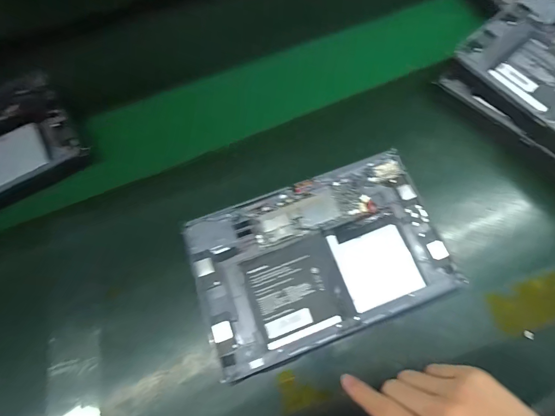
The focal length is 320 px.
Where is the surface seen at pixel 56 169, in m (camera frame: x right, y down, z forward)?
(-0.273, -0.047, 0.436)

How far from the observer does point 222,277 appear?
1.128 ft

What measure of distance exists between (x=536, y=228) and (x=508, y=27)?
24.7 cm

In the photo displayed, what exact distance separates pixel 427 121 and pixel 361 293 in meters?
0.24

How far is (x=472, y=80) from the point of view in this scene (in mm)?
368

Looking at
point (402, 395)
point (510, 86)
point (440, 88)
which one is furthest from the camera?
point (440, 88)

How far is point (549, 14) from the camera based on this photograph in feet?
1.22

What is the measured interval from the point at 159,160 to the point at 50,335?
275mm

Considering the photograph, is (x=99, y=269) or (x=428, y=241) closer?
(x=428, y=241)

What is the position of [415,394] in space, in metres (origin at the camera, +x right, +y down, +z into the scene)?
(0.108, 0.144, 0.240)

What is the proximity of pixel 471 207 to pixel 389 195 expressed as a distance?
0.12 meters

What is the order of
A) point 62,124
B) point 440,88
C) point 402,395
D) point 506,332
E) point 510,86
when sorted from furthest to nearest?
point 62,124 → point 440,88 → point 510,86 → point 506,332 → point 402,395

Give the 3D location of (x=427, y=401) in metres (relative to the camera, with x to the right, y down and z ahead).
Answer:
(0.113, 0.145, 0.232)

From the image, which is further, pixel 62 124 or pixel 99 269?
pixel 62 124

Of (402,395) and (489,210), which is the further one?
(489,210)

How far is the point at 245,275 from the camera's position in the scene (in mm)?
339

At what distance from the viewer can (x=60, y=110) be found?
468mm

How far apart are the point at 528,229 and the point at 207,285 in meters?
0.37

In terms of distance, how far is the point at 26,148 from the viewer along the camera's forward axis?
502 millimetres

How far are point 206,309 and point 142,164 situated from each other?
285 millimetres

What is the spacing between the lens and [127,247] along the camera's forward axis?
1.318ft

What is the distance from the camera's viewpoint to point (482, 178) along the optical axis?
1.224 feet

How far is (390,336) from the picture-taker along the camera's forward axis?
0.31 metres
